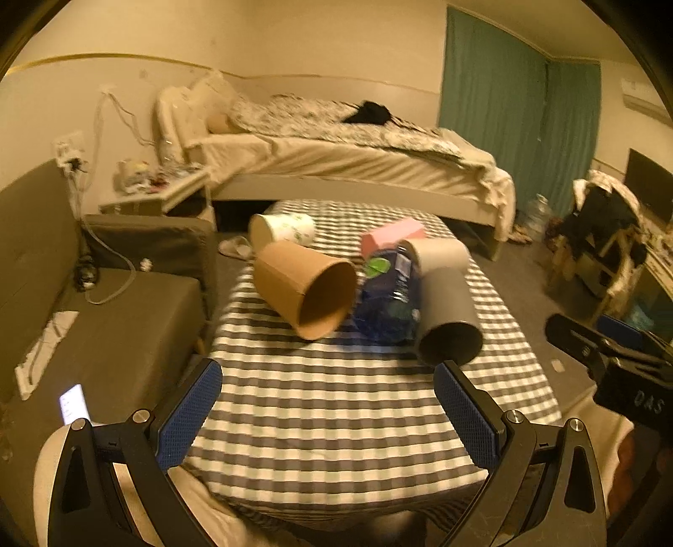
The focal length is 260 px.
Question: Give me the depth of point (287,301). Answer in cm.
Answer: Approx. 23cm.

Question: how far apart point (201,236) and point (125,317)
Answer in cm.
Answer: Approx. 30cm.

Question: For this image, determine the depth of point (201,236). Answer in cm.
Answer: Approx. 64cm.

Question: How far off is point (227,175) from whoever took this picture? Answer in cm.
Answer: Approx. 121cm.

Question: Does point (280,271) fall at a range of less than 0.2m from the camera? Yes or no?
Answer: No.

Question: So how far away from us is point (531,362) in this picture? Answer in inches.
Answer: Approx. 10in.

